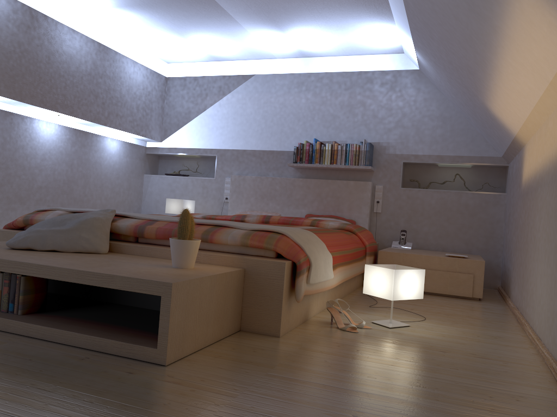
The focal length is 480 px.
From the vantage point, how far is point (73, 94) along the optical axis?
4.69 m

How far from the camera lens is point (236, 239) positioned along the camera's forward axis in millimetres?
2482

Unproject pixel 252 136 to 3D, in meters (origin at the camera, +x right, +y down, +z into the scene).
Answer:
(-0.30, -0.85, 5.69)

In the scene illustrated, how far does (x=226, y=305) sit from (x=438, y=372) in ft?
3.09

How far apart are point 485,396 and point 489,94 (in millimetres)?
2389

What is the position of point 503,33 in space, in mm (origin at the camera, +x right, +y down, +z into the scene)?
(1093, -852, 2344)

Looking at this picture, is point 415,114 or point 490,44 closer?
point 490,44

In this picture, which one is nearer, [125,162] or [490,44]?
[490,44]

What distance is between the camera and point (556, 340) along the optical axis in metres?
2.10

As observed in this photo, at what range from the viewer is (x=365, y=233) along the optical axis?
4193 mm

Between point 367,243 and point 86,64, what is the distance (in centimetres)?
328

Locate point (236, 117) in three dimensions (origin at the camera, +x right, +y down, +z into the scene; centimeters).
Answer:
(-50, -109, 577)

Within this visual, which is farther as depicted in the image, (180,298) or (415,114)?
(415,114)

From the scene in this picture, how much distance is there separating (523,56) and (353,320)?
65.0 inches

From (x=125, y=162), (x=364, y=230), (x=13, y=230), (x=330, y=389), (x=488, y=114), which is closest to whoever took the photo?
(x=330, y=389)

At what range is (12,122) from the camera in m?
4.34

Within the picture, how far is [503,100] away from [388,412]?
2475 millimetres

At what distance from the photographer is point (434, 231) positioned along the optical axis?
4946mm

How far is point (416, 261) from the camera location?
4.09 metres

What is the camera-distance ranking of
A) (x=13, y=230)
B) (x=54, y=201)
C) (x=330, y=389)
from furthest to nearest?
(x=54, y=201)
(x=13, y=230)
(x=330, y=389)

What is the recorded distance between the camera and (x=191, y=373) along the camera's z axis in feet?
5.58

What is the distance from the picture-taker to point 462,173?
16.9 feet

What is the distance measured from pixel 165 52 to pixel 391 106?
2.71 m
